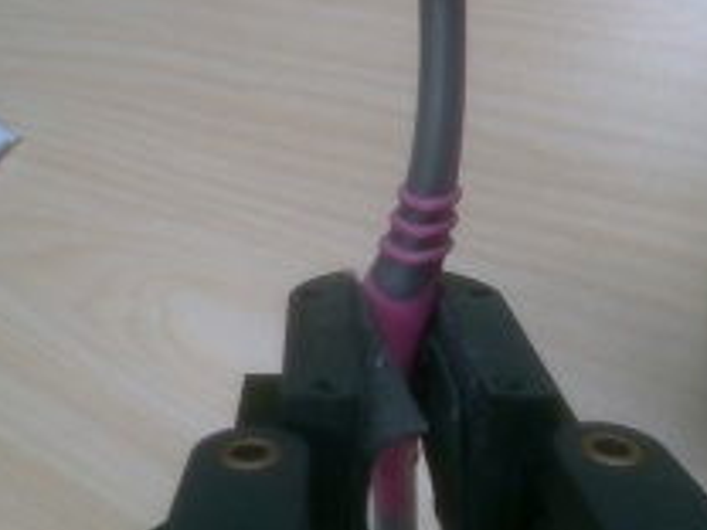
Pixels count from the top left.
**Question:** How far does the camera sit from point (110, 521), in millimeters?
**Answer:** Roughly 217 mm

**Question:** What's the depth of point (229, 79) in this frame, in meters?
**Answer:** Roughly 0.313 m

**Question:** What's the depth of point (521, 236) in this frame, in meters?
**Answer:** Roughly 0.242 m

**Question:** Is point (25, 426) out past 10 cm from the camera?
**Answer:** Yes

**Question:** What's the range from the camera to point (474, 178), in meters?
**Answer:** Roughly 0.258 m

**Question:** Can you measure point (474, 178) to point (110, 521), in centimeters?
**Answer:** Roughly 16.2 cm

